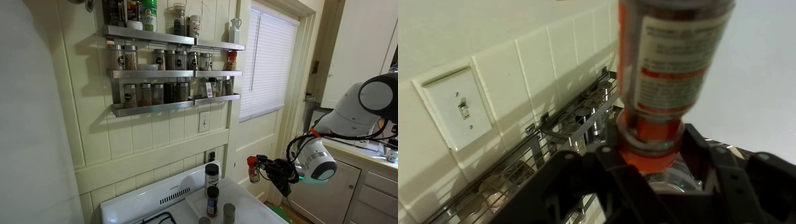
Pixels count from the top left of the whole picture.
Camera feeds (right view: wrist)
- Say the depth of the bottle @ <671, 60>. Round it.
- Estimated at 10 centimeters.
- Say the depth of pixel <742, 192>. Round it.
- Estimated at 8 centimeters.
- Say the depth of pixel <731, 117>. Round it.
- Estimated at 76 centimeters.
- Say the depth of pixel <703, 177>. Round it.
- Estimated at 13 centimeters.
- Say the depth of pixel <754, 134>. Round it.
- Estimated at 74 centimeters.
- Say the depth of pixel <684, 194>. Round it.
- Estimated at 10 centimeters.
